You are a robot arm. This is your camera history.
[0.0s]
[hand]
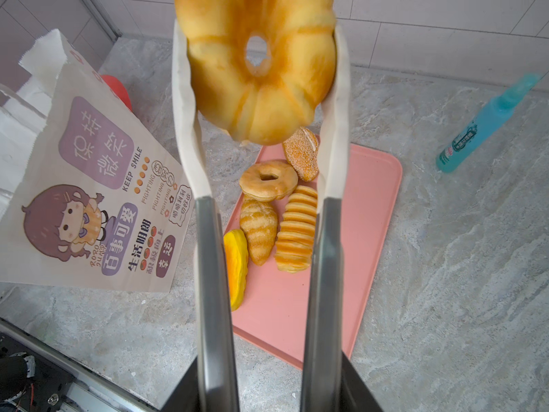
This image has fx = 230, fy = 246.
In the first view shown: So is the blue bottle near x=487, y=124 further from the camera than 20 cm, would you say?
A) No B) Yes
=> B) Yes
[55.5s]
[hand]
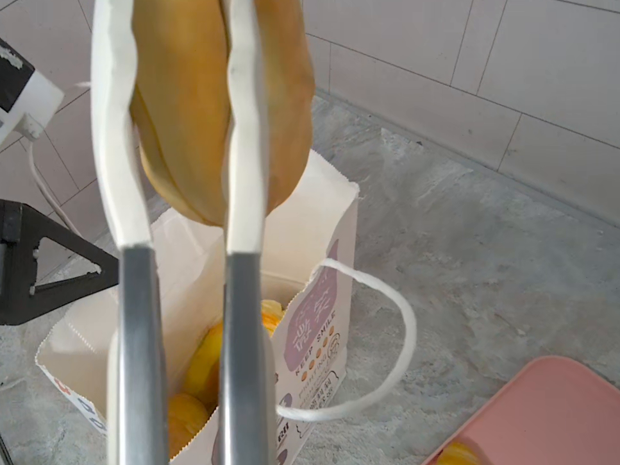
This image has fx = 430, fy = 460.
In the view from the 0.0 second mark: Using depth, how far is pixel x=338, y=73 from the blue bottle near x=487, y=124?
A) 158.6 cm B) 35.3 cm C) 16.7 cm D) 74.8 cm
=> B) 35.3 cm
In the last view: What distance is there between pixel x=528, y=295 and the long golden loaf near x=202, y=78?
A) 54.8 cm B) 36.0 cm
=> A) 54.8 cm
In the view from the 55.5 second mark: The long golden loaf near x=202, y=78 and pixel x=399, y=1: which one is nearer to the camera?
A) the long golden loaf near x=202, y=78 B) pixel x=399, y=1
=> A) the long golden loaf near x=202, y=78
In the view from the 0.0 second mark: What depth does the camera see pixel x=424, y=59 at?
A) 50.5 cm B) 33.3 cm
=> A) 50.5 cm
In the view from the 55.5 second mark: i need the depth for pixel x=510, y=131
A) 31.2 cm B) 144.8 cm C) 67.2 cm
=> C) 67.2 cm
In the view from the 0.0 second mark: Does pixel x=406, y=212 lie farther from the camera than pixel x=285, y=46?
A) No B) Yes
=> B) Yes
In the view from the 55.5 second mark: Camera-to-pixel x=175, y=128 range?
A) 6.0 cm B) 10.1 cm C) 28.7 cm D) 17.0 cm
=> B) 10.1 cm
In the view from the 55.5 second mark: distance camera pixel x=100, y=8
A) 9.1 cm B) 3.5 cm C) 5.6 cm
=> A) 9.1 cm
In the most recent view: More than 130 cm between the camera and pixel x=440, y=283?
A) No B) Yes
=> A) No
